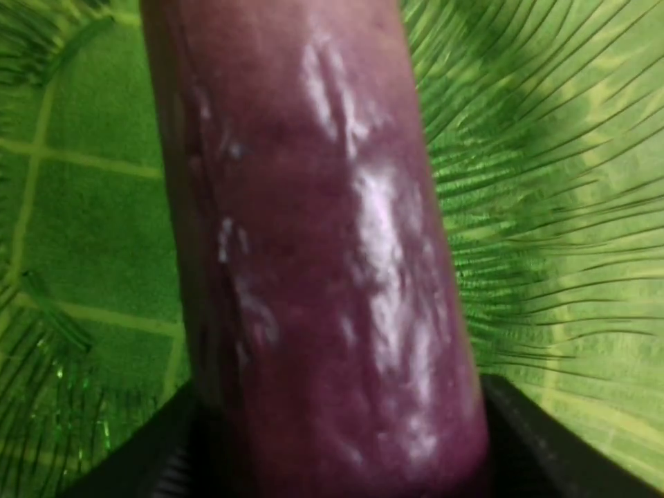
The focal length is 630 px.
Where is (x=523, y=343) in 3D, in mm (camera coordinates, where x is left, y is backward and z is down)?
(-47, -156, 23)

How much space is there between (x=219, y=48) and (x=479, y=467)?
6.6 cm

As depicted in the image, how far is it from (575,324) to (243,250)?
10.2 cm

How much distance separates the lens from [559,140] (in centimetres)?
15.8

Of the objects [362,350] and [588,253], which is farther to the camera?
[588,253]

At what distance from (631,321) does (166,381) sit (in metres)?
0.115

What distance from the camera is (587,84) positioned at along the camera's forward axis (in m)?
0.153

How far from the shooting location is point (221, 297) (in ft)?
0.265

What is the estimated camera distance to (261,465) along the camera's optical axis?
80 mm

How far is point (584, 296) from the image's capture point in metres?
0.151

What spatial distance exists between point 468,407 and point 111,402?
0.112 meters

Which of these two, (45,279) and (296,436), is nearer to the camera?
(296,436)

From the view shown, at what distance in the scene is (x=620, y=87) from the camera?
149 mm

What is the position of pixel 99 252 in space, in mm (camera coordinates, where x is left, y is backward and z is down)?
(62, -167, 1)

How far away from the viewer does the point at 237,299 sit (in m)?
0.080

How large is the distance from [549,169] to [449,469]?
0.099m

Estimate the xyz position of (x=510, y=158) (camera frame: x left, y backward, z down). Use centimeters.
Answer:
(-4.6, -16.1, -2.3)

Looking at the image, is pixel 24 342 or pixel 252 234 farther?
pixel 24 342

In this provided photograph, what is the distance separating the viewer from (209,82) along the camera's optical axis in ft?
0.257

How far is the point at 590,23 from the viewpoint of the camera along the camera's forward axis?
15.1 centimetres

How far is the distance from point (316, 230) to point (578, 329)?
0.096 m

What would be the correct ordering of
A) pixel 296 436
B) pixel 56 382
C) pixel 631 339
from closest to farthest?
pixel 296 436
pixel 631 339
pixel 56 382

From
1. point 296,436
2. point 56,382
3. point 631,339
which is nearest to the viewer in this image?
point 296,436
